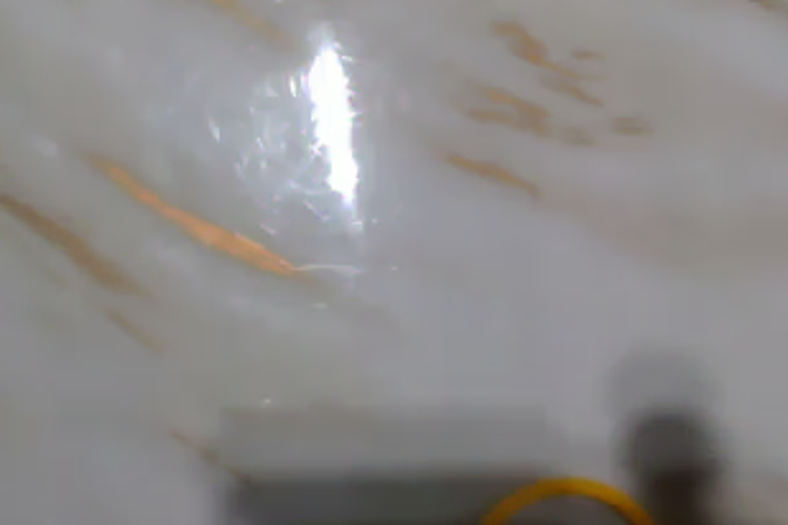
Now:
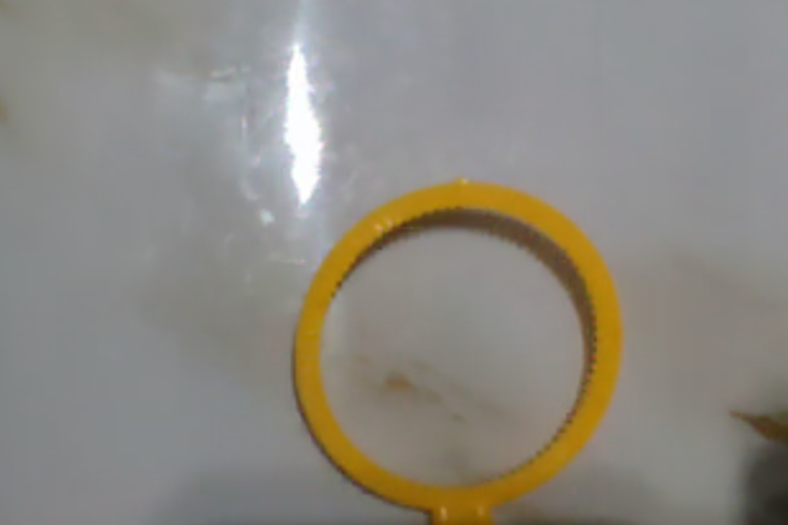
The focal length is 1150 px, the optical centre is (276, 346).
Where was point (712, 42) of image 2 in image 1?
[690, 343]
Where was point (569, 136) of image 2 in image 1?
[610, 421]
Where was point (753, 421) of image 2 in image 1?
out of view
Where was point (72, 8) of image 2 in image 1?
[280, 406]
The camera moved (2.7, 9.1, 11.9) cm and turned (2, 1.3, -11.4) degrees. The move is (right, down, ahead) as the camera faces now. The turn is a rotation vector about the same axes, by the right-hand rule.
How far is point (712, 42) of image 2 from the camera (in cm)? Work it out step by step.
Match in image 1: (690, 343)
Lens distortion: small
With the camera's turn undone = (690, 343) rotated by (-2, -1.3, 11.4) degrees = (650, 462)
Shift in y = 462 - 42 = 420 px
Pixels from centre = 462 - 346 = 116 px
Depth = (focal length * move down - pixels from centre * move ahead) / shift = (1150 * 9.1 - 116 * 11.9) / 420 = (10465 - 1380.4) / 420 = 9084.6 / 420 = 21.6 cm
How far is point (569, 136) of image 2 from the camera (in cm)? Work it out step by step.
Match in image 1: (610, 421)
Lens distortion: small
With the camera's turn undone = (610, 421) rotated by (-2, -1.3, 11.4) degrees = (558, 522)
Shift in y = 522 - 136 = 386 px
Pixels from centre = 522 - 346 = 176 px
Depth = (focal length * move down - pixels from centre * move ahead) / shift = (1150 * 9.1 - 176 * 11.9) / 386 = (10465 - 2094.4) / 386 = 8370.6 / 386 = 21.7 cm
